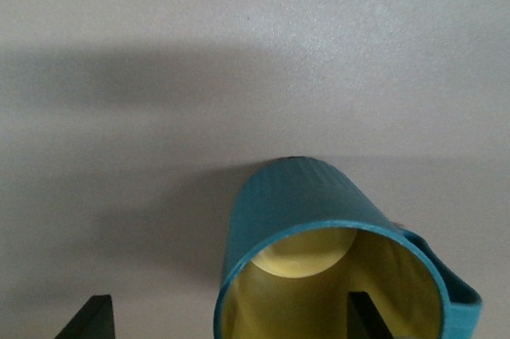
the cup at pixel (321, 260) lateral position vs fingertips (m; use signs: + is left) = -0.05
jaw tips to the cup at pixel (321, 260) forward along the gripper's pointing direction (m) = 0.07
